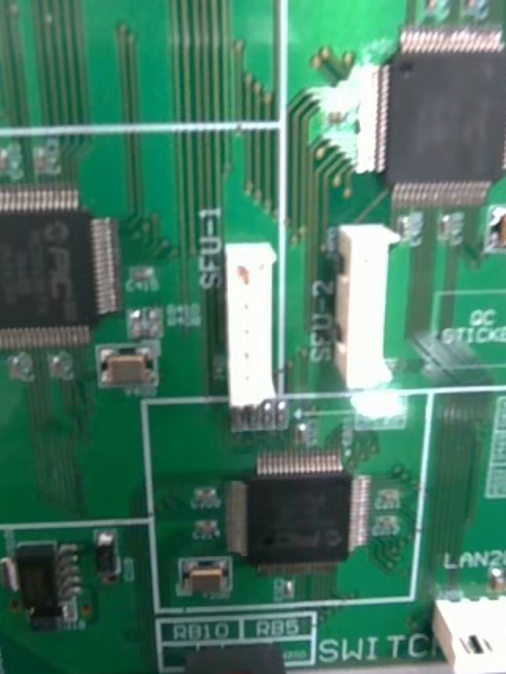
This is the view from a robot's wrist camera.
**how far away is the spot at pixel (x=302, y=437) from the camera in this shot
a. 6 centimetres b. 2 centimetres c. 4 centimetres d. 3 centimetres**
a

**Measure the spot at pixel (x=428, y=580) to the spot at pixel (x=236, y=399), straight line.
a. 1 centimetre b. 6 centimetres c. 2 centimetres d. 3 centimetres**
d

**distance camera the spot at pixel (x=227, y=424)
a. 3 centimetres b. 1 centimetre c. 6 centimetres d. 2 centimetres**
c

**how far apart the spot at pixel (x=150, y=616) and the spot at pixel (x=414, y=505)
Give it in centimetres.**
3 centimetres

